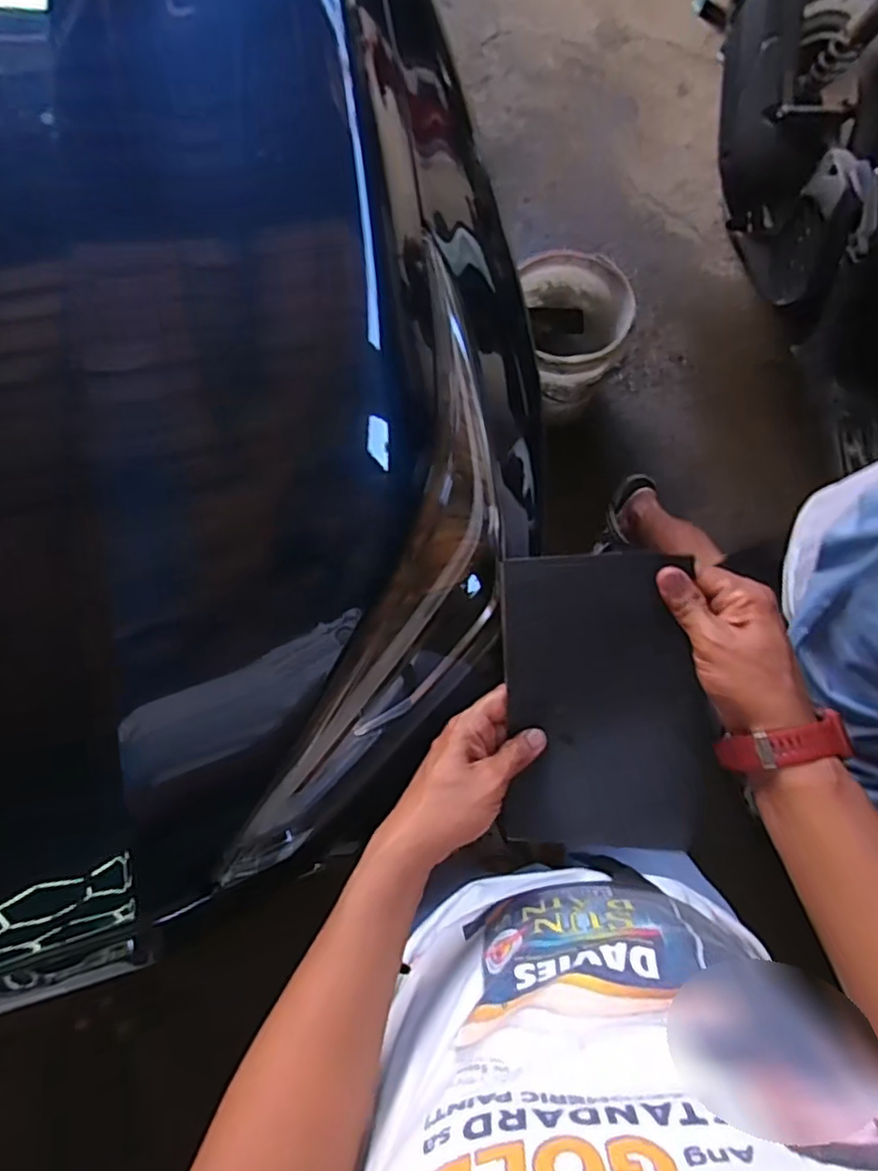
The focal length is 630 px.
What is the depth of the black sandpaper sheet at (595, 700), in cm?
48.9
